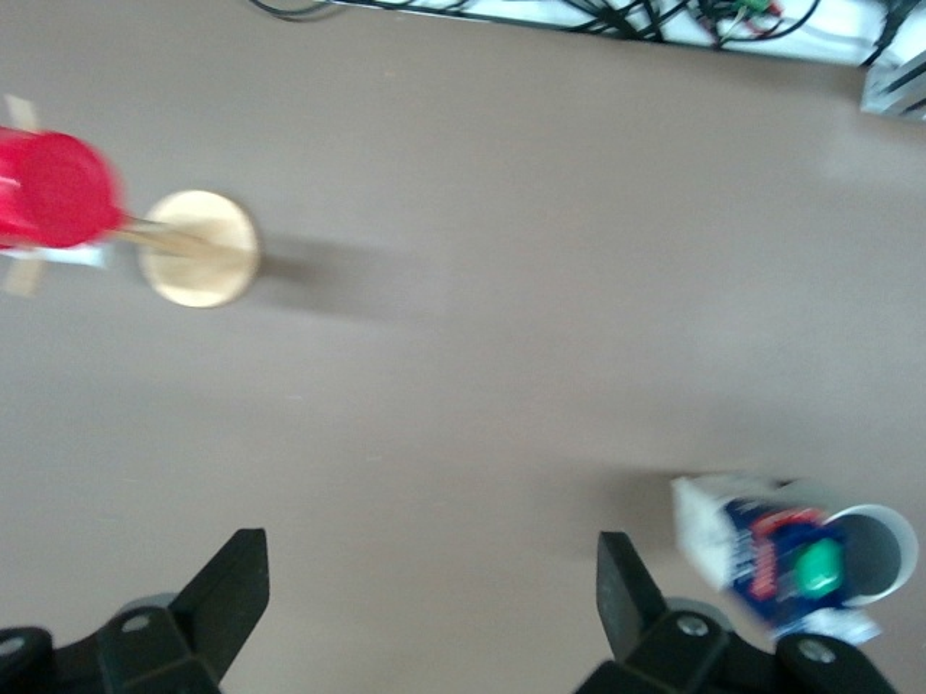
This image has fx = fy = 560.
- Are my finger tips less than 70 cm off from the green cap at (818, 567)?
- yes
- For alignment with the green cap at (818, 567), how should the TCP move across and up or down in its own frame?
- right: 25.6 cm, down: 10.8 cm
